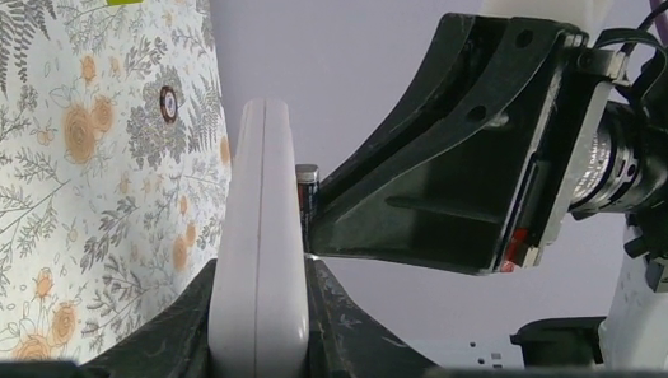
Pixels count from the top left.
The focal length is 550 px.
Which is closer to where the photo was taken from, the spot at (556,125) or the spot at (89,353)? Return JSON. -> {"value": "spot at (556,125)"}
Which of these two is further from the camera: the spot at (101,27), the spot at (402,304)? Return JSON. -> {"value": "spot at (402,304)"}
Report the depth value at the spot at (350,77). Report lengths in centimetres. Return JSON. -> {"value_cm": 76.7}
Depth of the spot at (167,194) from the viewer (centimetres)? Return JSON. -> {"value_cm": 56.0}
